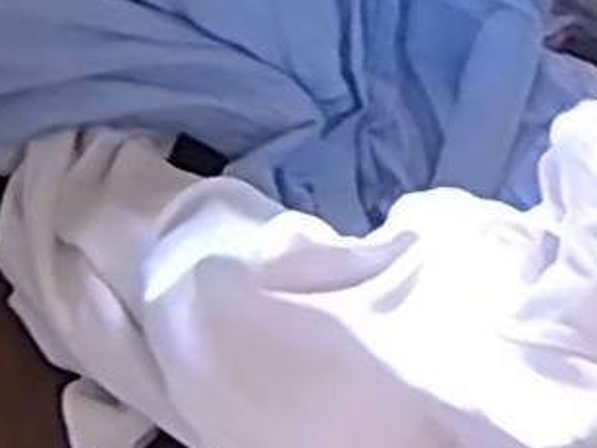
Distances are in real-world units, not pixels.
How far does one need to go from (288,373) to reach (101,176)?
22.6cm

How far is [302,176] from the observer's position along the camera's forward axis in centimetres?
63.7

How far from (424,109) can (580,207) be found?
205 millimetres

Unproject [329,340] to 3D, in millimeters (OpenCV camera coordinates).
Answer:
(9, 36, 420)

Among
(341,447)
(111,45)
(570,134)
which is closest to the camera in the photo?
(341,447)

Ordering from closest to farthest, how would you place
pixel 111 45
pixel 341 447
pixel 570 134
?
pixel 341 447, pixel 570 134, pixel 111 45

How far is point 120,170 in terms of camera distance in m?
0.62

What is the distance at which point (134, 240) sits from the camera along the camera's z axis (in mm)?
529

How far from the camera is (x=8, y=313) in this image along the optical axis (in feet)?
1.94

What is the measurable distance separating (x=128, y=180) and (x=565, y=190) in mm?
227

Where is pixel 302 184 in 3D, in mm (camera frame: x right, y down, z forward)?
(2, -19, 639)

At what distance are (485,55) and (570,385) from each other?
0.25 m

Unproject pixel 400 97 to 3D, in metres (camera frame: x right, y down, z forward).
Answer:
(0.049, -0.062, 0.657)

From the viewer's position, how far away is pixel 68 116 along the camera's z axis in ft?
2.08

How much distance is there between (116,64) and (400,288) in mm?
247

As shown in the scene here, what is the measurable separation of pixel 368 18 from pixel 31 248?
196 mm

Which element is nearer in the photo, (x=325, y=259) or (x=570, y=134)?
(x=325, y=259)

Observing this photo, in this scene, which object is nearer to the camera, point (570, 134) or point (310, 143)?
point (570, 134)

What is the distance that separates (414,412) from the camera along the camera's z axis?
16.27 inches

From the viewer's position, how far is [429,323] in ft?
1.44

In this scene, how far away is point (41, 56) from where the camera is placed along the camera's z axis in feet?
2.06

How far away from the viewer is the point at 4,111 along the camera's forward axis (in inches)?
25.34

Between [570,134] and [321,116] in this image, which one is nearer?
[570,134]
